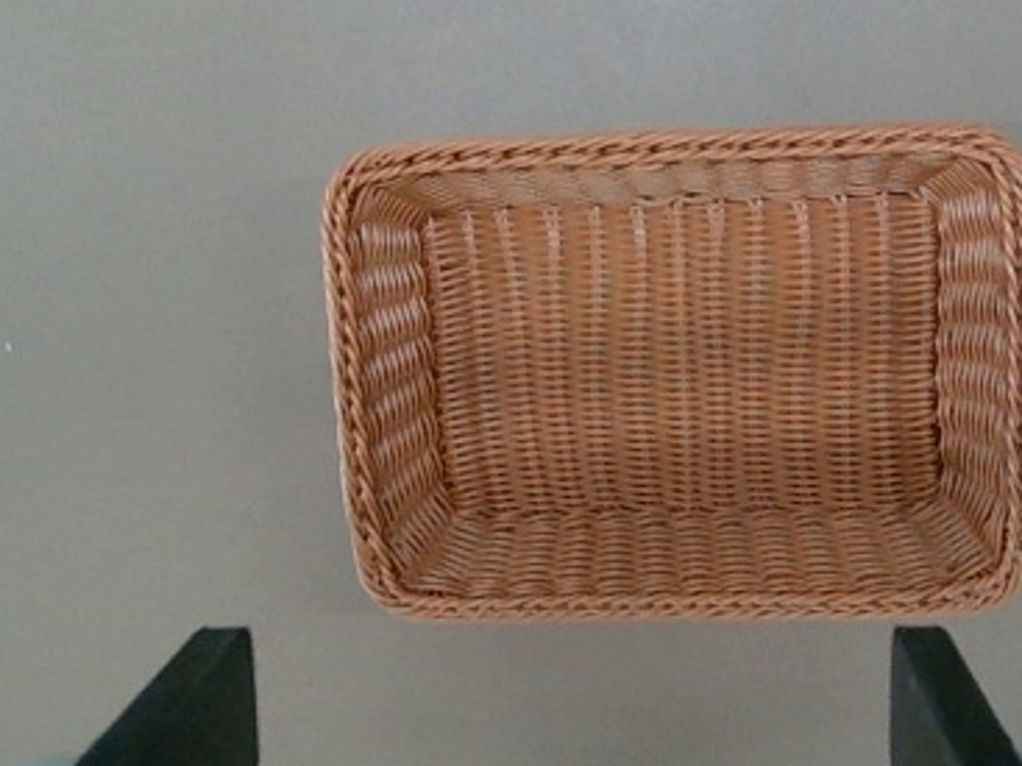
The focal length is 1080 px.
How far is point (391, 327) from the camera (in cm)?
55.8
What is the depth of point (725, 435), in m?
0.588
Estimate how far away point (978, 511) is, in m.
0.552
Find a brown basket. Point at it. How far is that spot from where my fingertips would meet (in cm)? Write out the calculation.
Where the fingertips would meet: pixel (575, 651), depth ≈ 16.4 cm
Brown basket: pixel (664, 371), depth ≈ 58.5 cm
Forward = object depth - fingertip depth = 58.5 - 16.4 = 42.1 cm
Right of the fingertips ≈ 2.1 cm
Down from the fingertips ≈ 0.7 cm
Total distance = sqrt(forward^2 + right^2 + down^2) = sqrt(42.1^2 + 2.1^2 + 0.7^2) = 42.2 cm
